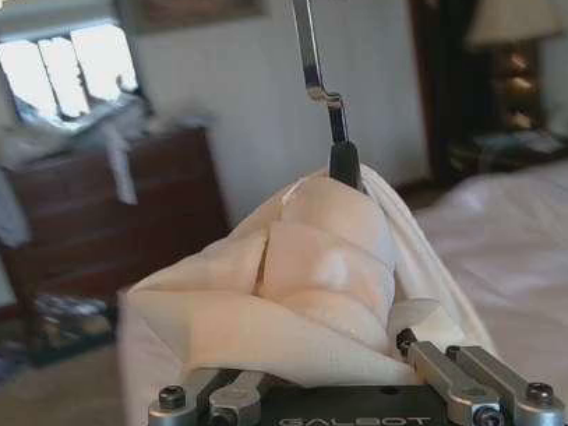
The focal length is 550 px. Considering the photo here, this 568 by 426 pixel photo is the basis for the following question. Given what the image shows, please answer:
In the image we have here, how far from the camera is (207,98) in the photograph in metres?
3.421

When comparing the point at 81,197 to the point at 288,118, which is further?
the point at 288,118

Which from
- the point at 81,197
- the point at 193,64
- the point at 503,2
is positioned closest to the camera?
the point at 503,2

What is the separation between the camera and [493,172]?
7.660 feet

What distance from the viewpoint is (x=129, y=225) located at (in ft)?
9.631

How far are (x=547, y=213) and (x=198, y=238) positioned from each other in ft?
6.623

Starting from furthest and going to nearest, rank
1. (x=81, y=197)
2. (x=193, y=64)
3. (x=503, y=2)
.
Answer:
(x=193, y=64) → (x=81, y=197) → (x=503, y=2)

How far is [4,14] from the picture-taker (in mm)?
2948

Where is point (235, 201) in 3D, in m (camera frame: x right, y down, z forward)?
(-0.315, -0.074, 3.620)

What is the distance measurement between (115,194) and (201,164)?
0.477 metres

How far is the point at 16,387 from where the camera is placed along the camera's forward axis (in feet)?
8.309

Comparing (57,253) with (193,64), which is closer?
(57,253)

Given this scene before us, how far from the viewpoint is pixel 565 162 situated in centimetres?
183.5

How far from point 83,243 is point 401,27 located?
8.114 feet

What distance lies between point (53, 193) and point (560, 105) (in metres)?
2.531

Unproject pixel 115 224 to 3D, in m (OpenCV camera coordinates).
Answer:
(-0.879, 0.058, 2.911)

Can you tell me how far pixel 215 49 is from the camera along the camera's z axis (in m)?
3.372

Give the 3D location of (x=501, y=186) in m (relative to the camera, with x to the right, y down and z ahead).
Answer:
(0.690, -0.084, 1.709)

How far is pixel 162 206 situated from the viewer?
2.977m

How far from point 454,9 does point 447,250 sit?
266.2cm

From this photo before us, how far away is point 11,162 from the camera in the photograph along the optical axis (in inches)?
107.79

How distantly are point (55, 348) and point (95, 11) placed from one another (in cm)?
181.5

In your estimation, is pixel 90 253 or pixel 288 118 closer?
pixel 90 253
